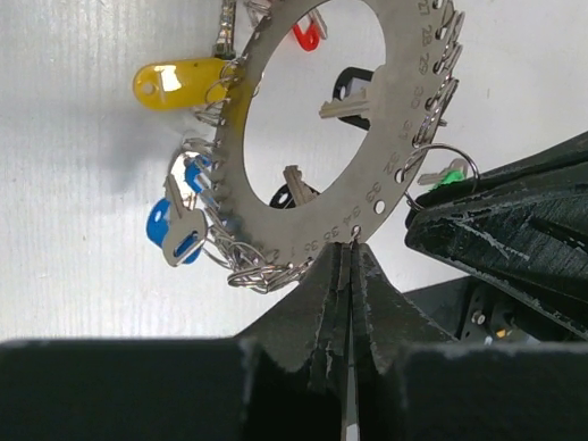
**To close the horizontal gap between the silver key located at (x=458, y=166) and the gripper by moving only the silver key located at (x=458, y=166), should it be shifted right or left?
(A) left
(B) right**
A

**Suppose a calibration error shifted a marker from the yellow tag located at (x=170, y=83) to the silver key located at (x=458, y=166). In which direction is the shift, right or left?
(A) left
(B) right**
B

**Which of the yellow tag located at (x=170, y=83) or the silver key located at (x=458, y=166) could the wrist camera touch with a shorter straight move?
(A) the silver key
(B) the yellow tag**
B

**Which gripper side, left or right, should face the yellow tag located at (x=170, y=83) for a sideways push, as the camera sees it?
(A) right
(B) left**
B

